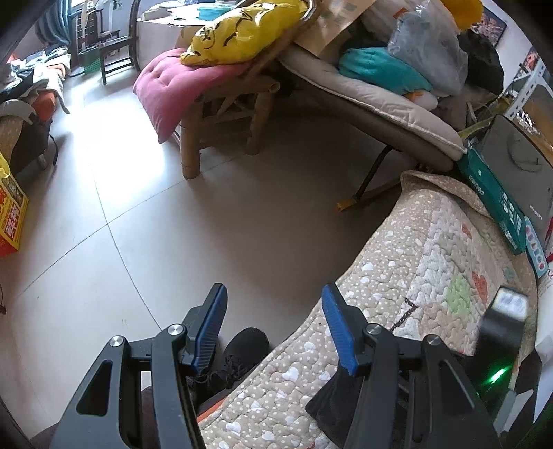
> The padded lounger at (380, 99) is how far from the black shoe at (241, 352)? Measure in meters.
0.625 m
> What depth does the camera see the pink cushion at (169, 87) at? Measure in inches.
14.5 in
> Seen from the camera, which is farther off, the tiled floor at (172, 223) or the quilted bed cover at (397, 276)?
the tiled floor
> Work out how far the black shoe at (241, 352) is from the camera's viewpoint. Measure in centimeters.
39.8 cm
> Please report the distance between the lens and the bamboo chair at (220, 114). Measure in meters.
0.517 m
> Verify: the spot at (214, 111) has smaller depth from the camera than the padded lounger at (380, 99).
no
